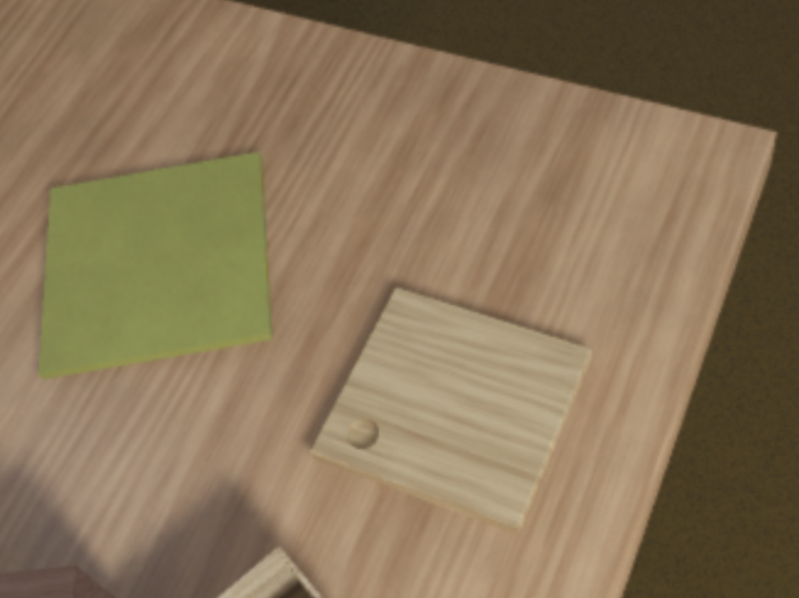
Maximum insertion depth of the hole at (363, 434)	0.5cm
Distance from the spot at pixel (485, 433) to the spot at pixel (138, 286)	18.5cm
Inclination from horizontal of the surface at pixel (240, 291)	0°
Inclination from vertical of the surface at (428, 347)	90°
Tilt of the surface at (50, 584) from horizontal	0°
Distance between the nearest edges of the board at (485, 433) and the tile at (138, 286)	4.5cm
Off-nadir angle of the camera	32°
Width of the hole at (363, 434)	1.4cm
